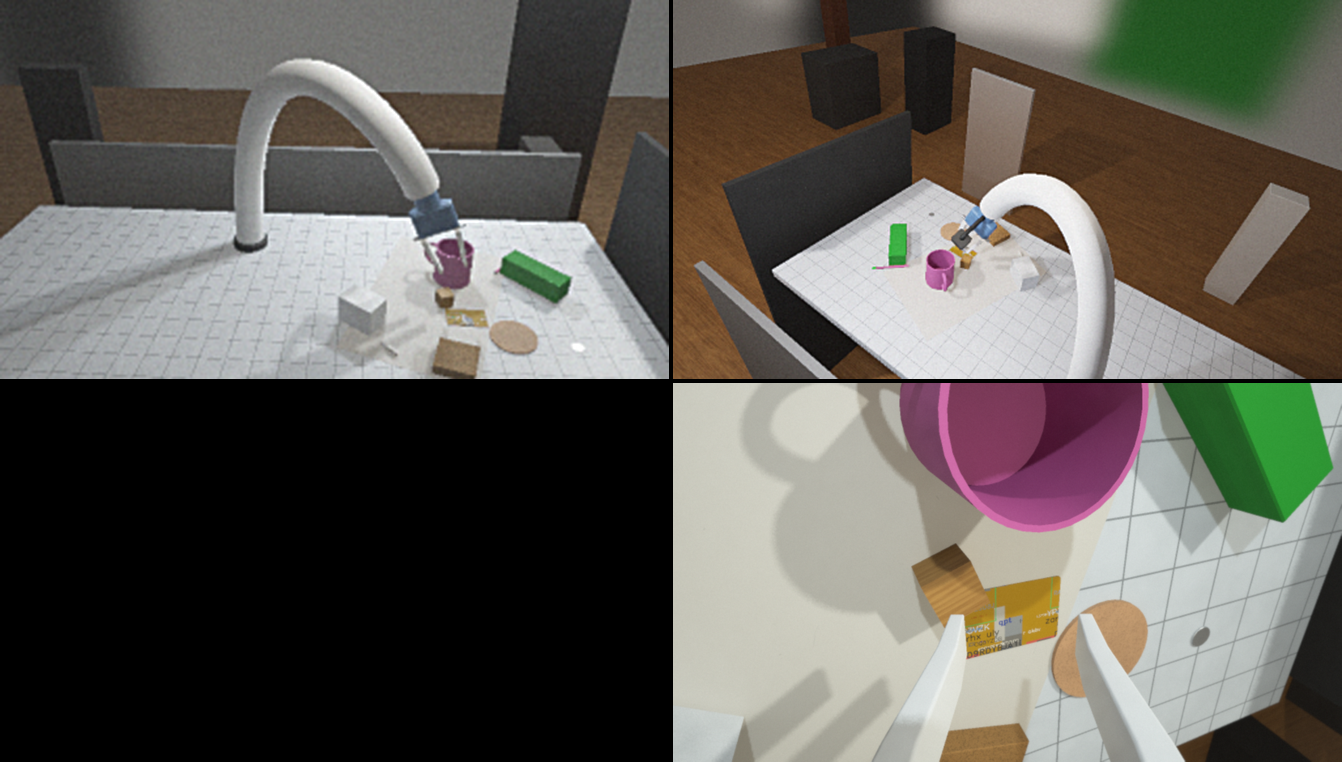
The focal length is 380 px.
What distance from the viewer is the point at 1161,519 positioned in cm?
29.9

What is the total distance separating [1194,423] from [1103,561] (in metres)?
0.113

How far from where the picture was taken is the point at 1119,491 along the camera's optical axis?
0.273 metres

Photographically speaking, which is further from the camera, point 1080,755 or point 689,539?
point 1080,755

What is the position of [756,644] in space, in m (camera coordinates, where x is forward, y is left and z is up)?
(0.217, 0.143, -0.041)

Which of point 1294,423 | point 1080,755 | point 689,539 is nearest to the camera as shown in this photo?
point 689,539

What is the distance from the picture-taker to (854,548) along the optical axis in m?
0.217

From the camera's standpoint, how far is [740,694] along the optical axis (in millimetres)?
224

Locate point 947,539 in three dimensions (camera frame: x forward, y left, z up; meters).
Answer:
(0.237, 0.037, 0.021)

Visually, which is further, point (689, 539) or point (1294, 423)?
point (1294, 423)

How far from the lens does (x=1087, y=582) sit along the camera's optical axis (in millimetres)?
296

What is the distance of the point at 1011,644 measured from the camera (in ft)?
0.946

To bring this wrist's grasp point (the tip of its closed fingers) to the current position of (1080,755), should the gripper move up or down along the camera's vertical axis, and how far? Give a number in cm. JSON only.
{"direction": "down", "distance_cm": 15.6}

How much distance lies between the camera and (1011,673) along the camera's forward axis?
0.302m

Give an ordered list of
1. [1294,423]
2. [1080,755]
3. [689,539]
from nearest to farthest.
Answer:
[689,539], [1294,423], [1080,755]

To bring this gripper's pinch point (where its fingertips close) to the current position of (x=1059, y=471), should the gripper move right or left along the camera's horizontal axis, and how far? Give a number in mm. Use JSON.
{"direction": "right", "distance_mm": 21}

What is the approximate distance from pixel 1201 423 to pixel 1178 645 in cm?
21.0

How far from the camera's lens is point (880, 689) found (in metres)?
0.260

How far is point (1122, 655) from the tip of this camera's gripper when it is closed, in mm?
203

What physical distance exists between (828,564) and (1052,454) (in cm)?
14.0

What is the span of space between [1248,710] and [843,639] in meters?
0.493

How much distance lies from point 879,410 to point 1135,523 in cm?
19.5

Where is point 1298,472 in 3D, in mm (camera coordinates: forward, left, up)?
(264, -201, 70)

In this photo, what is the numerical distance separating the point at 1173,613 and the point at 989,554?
197mm

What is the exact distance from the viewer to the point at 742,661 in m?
0.217

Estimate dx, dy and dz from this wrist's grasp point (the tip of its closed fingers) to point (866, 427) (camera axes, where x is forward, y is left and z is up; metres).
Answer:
(0.028, 0.078, 0.102)
